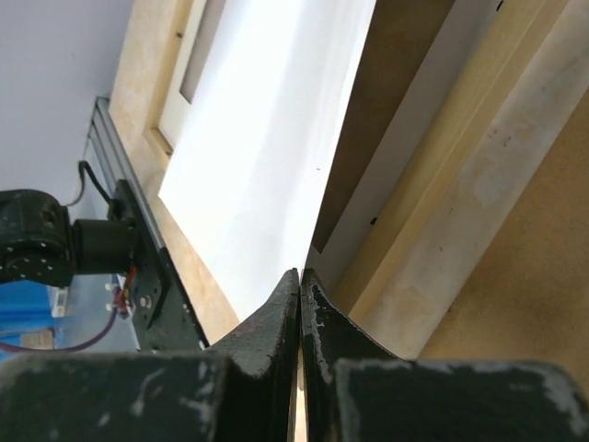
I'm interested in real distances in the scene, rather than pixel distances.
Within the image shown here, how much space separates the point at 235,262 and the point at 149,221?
0.193 m

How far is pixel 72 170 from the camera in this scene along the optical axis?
0.709 meters

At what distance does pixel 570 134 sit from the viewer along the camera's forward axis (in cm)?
14.0

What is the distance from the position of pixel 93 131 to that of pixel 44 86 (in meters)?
0.090

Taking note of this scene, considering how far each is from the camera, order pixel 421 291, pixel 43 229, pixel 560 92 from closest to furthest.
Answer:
pixel 560 92
pixel 421 291
pixel 43 229

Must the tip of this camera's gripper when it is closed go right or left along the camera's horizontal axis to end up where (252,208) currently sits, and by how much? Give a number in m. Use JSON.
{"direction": "left", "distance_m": 0.033}

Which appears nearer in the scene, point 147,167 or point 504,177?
point 504,177

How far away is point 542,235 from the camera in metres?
0.146

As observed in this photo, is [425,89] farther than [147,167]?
No

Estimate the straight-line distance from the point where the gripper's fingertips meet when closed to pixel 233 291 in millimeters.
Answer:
173

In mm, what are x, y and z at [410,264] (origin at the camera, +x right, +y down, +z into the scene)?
(57, 21, 191)

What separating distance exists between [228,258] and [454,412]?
29.5 cm

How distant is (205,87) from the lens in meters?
0.358

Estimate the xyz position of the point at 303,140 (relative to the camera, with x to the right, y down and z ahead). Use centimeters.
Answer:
(0.6, -5.0, 24.7)

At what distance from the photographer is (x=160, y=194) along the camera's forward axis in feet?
1.347

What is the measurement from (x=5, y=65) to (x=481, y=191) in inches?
25.86

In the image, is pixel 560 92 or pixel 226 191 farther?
pixel 226 191

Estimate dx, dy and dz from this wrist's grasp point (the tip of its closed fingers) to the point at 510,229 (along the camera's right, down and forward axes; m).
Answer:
(0.084, -0.018, 0.007)

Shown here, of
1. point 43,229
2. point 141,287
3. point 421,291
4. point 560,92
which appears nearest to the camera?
point 560,92

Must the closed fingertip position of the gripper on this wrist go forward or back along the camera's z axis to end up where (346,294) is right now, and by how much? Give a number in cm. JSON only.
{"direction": "forward", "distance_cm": 6.0}

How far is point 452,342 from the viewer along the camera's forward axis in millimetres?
173

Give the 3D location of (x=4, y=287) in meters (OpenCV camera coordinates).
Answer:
(-0.532, 0.122, 0.744)

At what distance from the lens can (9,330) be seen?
73.0cm

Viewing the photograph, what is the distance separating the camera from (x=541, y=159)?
0.148 m

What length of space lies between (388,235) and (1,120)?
2.149ft

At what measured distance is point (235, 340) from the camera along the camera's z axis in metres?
0.085

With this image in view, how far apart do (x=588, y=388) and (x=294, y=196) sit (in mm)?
175
